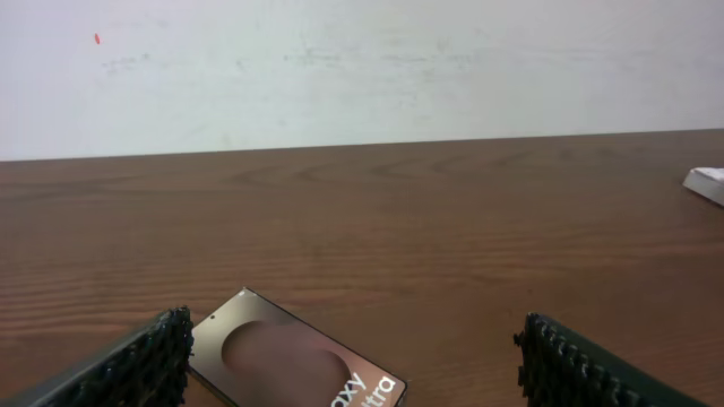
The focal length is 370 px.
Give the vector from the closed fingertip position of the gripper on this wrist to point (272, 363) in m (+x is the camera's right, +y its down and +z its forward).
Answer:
(-0.066, 0.081, 0.168)

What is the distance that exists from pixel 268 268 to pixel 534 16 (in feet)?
1.876

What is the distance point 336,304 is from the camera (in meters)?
0.326

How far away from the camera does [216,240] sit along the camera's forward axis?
1.304 ft

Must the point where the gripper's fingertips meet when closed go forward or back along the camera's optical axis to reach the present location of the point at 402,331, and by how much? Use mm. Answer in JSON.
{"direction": "forward", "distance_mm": 208}

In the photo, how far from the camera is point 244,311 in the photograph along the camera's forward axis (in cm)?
30.1

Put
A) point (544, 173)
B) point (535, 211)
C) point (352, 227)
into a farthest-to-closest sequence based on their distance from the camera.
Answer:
point (544, 173)
point (535, 211)
point (352, 227)

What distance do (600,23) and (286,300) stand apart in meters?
0.684

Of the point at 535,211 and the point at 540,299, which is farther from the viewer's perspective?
the point at 535,211

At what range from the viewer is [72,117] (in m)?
0.523

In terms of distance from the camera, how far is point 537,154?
64.0 centimetres

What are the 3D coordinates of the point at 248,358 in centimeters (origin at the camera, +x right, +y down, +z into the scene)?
(-8.5, 11.3, 26.6)

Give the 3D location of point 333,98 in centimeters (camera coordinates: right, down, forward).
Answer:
(-5.2, -16.9, 59.0)

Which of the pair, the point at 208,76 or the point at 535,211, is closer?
the point at 535,211

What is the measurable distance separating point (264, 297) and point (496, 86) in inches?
21.13

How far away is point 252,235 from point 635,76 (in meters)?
0.755

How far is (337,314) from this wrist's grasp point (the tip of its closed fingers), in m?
0.230

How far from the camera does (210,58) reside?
522mm

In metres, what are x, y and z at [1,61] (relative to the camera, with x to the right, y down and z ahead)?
(-0.473, -0.185, 0.475)

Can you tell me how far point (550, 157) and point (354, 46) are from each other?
37.6 cm

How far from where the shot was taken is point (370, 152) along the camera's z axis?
0.615 m

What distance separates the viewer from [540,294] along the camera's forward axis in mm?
346

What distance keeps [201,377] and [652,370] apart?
33.6 centimetres

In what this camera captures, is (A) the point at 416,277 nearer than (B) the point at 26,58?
Yes

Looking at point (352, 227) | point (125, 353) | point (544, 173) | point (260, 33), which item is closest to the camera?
point (125, 353)

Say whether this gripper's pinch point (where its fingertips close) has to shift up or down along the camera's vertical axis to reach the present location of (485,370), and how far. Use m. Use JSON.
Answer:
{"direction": "down", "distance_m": 0.092}

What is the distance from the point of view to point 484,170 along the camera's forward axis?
0.573 meters
